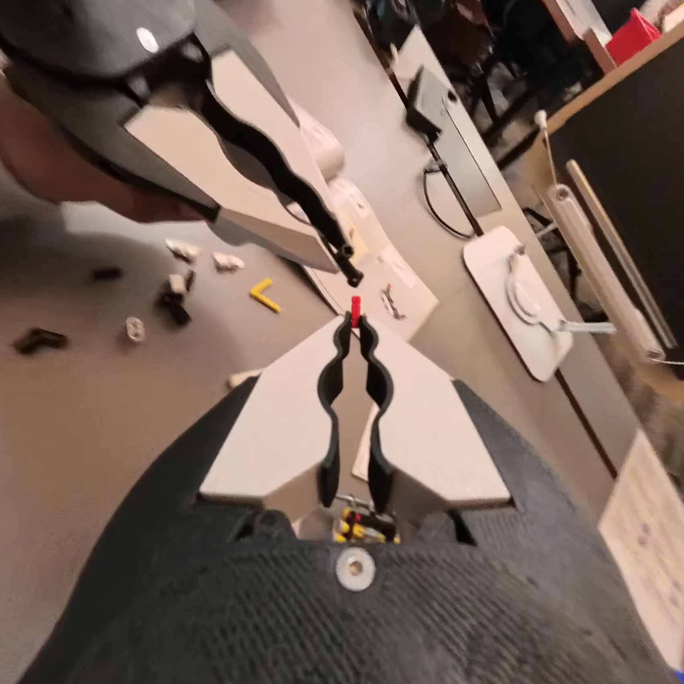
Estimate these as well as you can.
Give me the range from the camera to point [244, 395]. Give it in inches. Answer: 3.5 inches
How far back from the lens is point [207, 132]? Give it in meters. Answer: 0.138 meters
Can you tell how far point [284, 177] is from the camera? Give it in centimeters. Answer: 15.7 centimeters
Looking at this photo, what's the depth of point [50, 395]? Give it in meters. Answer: 0.202 meters
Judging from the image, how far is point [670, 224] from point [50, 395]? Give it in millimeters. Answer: 514 millimeters
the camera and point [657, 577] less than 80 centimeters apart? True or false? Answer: true
